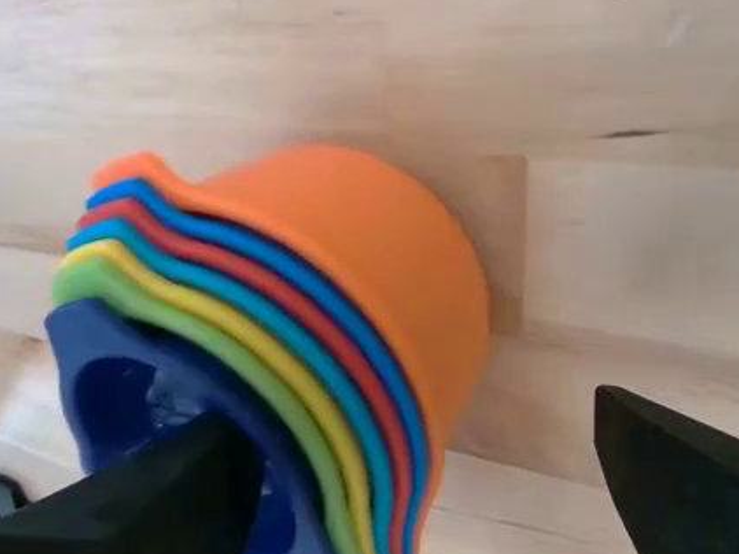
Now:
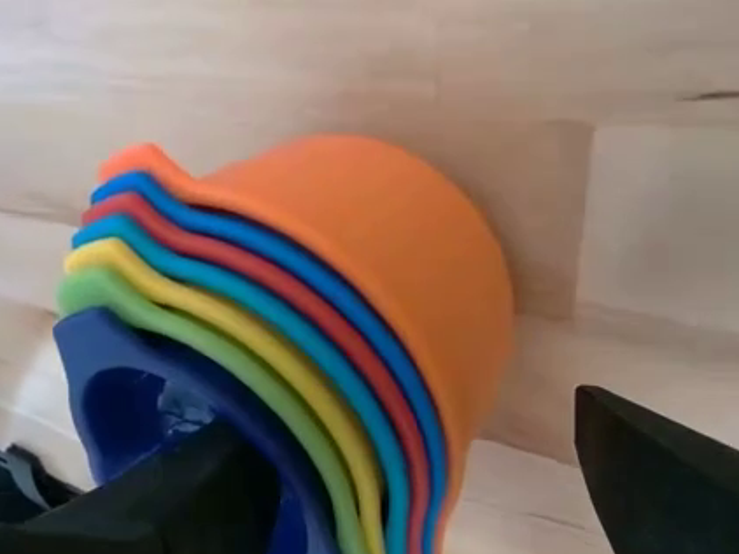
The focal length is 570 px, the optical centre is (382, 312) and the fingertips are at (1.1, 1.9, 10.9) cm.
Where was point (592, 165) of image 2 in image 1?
[529, 195]
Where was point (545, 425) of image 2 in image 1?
[507, 434]
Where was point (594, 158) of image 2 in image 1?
[530, 188]
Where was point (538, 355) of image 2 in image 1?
[496, 366]
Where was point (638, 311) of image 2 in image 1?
[582, 326]
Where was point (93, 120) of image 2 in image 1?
[77, 155]
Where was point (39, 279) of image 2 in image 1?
[22, 307]
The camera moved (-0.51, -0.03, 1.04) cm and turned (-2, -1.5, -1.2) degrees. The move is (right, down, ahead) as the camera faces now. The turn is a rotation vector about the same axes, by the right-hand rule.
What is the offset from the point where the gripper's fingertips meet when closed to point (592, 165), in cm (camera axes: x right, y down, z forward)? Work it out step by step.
Match in image 1: (529, 195)
Lens distortion: small
Without the rotation = (529, 195) rotated by (2, 1.5, 1.2) degrees = (549, 177)
Disparity in x = 549 - 592 = -43 px
Pixels from centre = 549 - 382 = 167 px
Depth = (focal length * move right - pixels from centre * move ahead) / disparity = (570 * (-0.51) - 167 * 1.04) / (-43) = (-290.7 - 173.68) / (-43) = -464.38 / (-43) = 10.8 cm
Right of the camera = (x - centre x) * depth / focal length = (592 - 382) * 10.8 / 570 = 4.0 cm
Down from the camera = (y - centre y) * depth / focal length = (165 - 312) * 10.8 / 570 = -2.8 cm
Offset = (right, down, depth) - fingertips = (4.0, -2.8, 10.8) - (1.1, 1.9, 10.9) = (2.9, -4.7, -0.1) cm
Between the fingers? no
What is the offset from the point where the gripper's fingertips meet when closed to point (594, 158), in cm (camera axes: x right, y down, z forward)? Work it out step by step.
Match in image 1: (530, 188)
Lens distortion: small
Without the rotation = (530, 188) rotated by (2, 1.5, 1.2) degrees = (550, 169)
Disparity in x = 550 - 594 = -44 px
Pixels from centre = 550 - 382 = 168 px
Depth = (focal length * move right - pixels from centre * move ahead) / disparity = (570 * (-0.51) - 168 * 1.04) / (-44) = (-290.7 - 174.72) / (-44) = -465.42 / (-44) = 10.6 cm
Right of the camera = (x - centre x) * depth / focal length = (594 - 382) * 10.6 / 570 = 3.9 cm
Down from the camera = (y - centre y) * depth / focal length = (158 - 312) * 10.6 / 570 = -2.9 cm
Offset = (right, down, depth) - fingertips = (3.9, -2.9, 10.6) - (1.1, 1.9, 10.9) = (2.8, -4.8, -0.3) cm
Between the fingers? no
